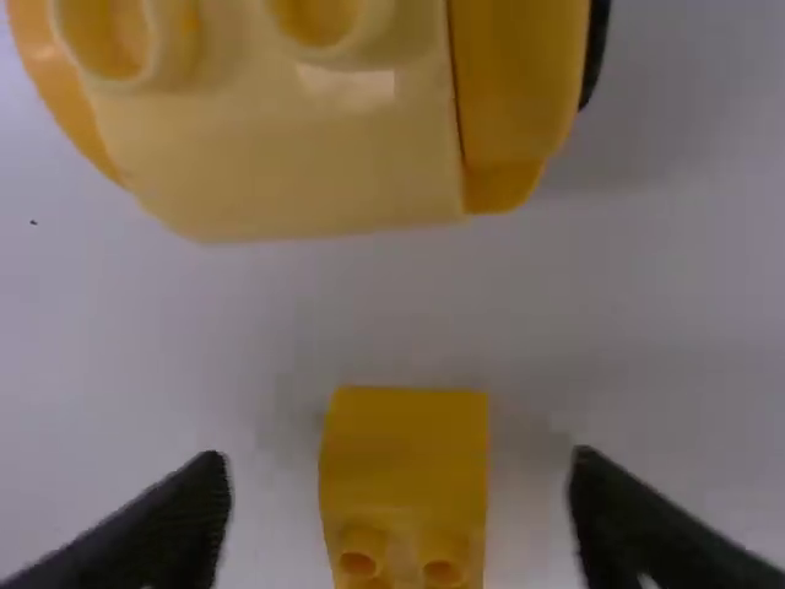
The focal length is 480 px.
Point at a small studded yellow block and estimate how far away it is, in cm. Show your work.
Location: (405, 449)
Endpoints: (319, 487), (487, 487)
Size in pixels = 487 − 319 = 168 px
Actual size ≈ 2.9 cm
Depth = focal length × actual size / size in pixels = 480 × 2.9 / 168 = 8.3 cm
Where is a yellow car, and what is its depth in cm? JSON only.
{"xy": [296, 160], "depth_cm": 4.3}
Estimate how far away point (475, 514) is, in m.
0.079
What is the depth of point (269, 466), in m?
0.118
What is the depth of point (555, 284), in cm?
8.3
